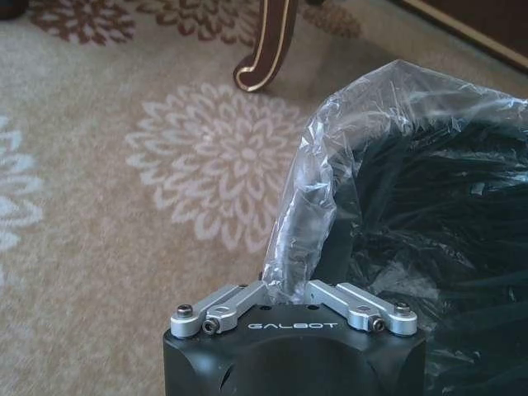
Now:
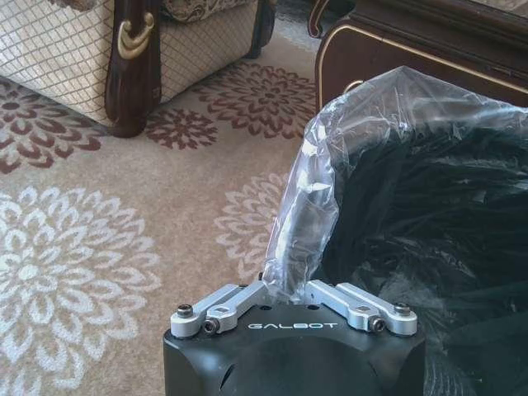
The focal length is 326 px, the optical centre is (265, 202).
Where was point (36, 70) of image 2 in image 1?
out of view
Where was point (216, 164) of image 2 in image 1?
[131, 67]
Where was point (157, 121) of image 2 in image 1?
[48, 3]
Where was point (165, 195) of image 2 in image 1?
[55, 102]
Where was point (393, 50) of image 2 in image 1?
out of view
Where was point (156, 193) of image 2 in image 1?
[41, 98]
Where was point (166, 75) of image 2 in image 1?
out of view
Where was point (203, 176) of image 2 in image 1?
[112, 81]
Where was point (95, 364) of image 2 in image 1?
out of view
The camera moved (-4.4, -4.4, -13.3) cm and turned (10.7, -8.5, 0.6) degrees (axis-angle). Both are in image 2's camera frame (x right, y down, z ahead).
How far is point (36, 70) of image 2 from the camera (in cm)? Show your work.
Same point in image 1: out of view, so can't triangulate
Estimated depth ≈ 77.0 cm
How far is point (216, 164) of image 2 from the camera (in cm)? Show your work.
Same point in image 1: (131, 67)
Lens distortion: small
With the camera's turn undone = (131, 67) rotated by (-10.7, 8.5, -0.6) degrees = (189, 139)
Disparity in x = 189 - 216 = -27 px
Pixels from centre = 189 - 265 = -76 px
Depth = (focal length · move right - pixels from centre · move ahead) / disparity = (326 · (-4.4) - (-76) · (-13.3)) / (-27) = (-1434.4 - 1010.8) / (-27) = -2445.2 / (-27) = 90.6 cm
